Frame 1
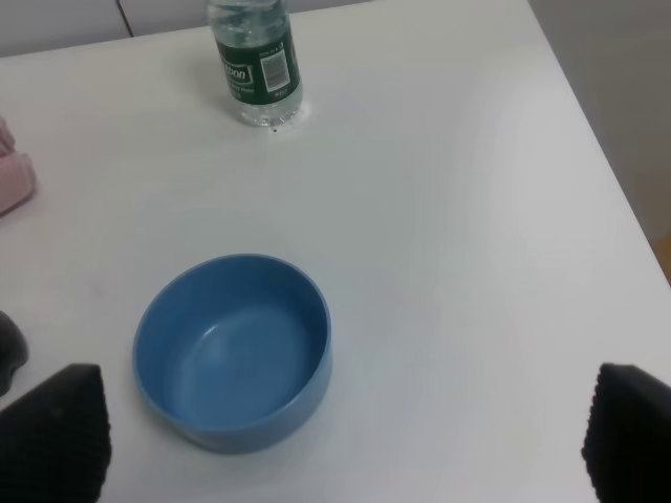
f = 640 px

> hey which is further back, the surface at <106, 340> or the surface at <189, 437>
the surface at <106, 340>
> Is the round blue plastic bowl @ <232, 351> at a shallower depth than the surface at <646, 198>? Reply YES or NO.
YES
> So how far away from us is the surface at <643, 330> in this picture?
16 in
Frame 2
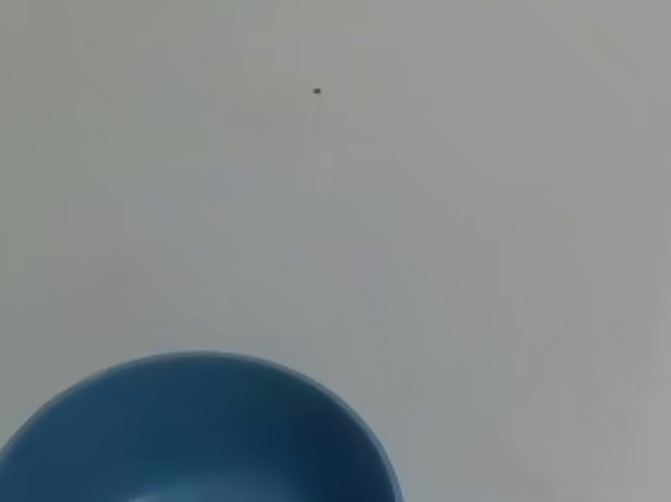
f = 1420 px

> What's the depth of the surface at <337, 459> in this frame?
16 in
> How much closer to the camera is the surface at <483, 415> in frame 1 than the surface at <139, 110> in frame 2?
6 in
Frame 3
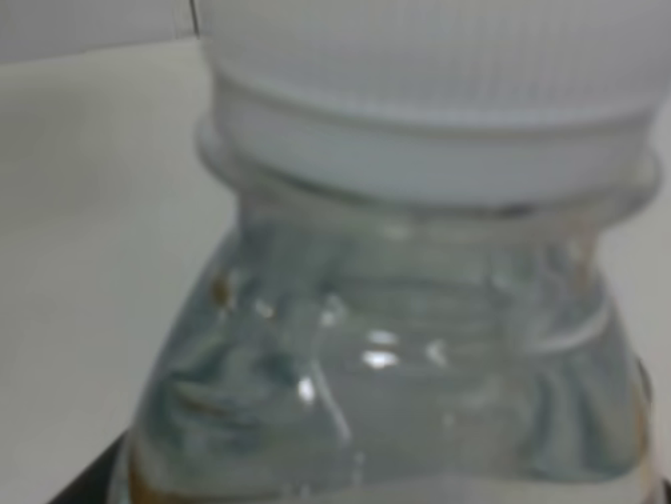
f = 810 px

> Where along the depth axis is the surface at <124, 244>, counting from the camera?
17 in
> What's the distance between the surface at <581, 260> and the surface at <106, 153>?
11 in
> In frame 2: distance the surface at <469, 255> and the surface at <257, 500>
5 in
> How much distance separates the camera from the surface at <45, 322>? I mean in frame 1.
17 in
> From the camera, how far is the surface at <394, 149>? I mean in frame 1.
20 in
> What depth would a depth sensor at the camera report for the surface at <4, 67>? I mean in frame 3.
24 in
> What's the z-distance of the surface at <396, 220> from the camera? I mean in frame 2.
20 in
